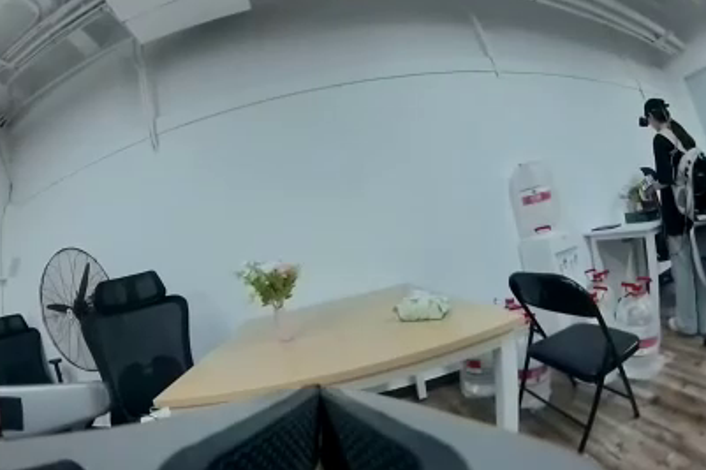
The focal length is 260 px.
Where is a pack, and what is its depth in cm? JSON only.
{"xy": [419, 308], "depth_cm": 79.4}
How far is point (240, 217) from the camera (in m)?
1.557
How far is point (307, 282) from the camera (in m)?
1.563
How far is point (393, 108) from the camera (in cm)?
157.7
